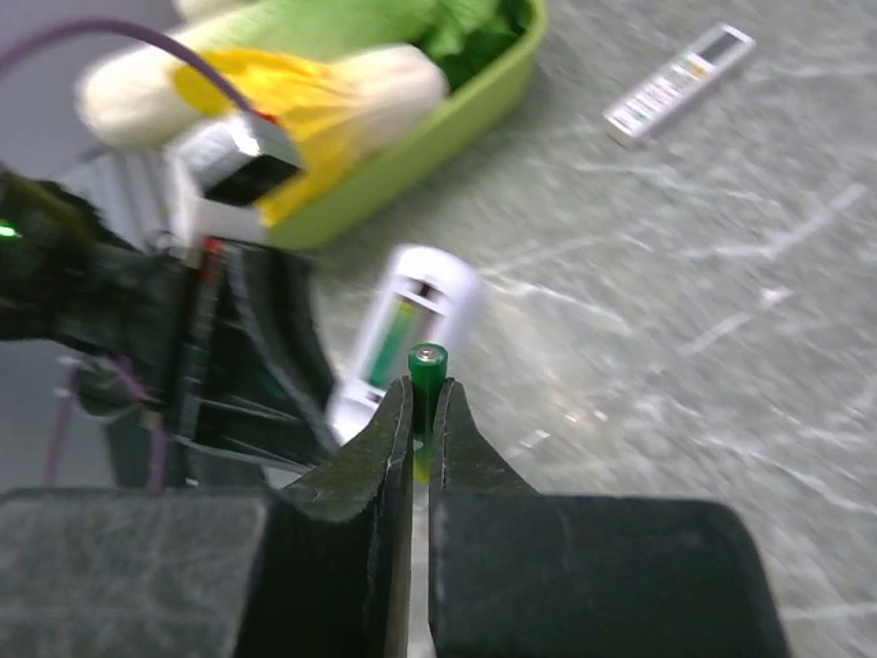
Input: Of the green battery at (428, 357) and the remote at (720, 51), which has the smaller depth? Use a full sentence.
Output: Between the green battery at (428, 357) and the remote at (720, 51), the one that comes first in depth is the green battery.
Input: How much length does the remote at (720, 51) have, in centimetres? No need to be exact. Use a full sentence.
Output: A ruler laid along the remote at (720, 51) would read about 15 cm.
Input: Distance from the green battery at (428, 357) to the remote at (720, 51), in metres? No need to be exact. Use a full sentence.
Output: The estimated distance from the green battery at (428, 357) to the remote at (720, 51) is 0.50 m.
